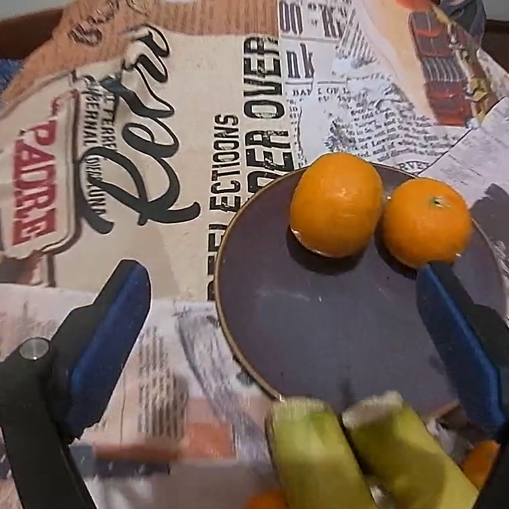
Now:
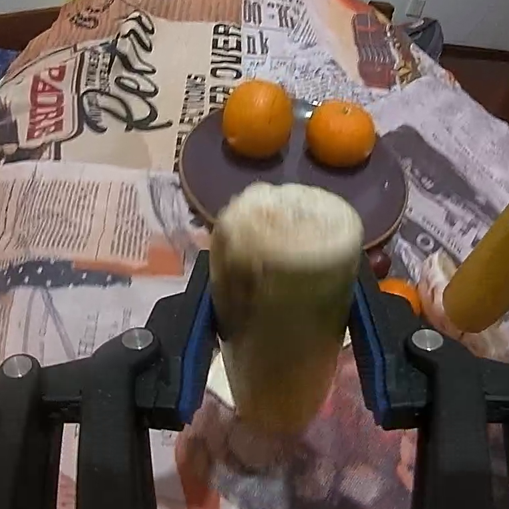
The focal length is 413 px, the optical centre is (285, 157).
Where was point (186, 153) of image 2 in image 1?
[222, 270]
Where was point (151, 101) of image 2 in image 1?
[170, 164]
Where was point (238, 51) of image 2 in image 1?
[277, 76]
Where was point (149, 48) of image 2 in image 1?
[164, 77]
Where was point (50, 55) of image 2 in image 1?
[46, 84]
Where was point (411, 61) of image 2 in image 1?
[483, 78]
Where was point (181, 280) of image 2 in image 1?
[233, 465]
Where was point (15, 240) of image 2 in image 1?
hidden
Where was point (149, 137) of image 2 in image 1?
[171, 236]
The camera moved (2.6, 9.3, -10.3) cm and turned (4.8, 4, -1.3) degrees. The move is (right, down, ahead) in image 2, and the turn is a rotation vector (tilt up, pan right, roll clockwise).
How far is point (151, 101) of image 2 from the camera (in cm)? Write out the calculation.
In image 1: (170, 164)
Lens distortion: too large to triangulate
Depth ~ 43.6 cm
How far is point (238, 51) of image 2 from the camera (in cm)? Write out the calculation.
In image 1: (277, 76)
Lens distortion: small
Without the rotation = (277, 76) rotated by (-4.8, -4, 1.3) degrees = (250, 111)
Parallax in y = 111 - 51 = 60 px
Pixels from centre = 111 - 157 = -46 px
Depth = (focal length * move down - pixels from centre * move ahead) / parallax = (413 * 9.3 - (-46) * (-10.3)) / 60 = (3840.9 - 473.8) / 60 = 3367.1 / 60 = 56.1 cm
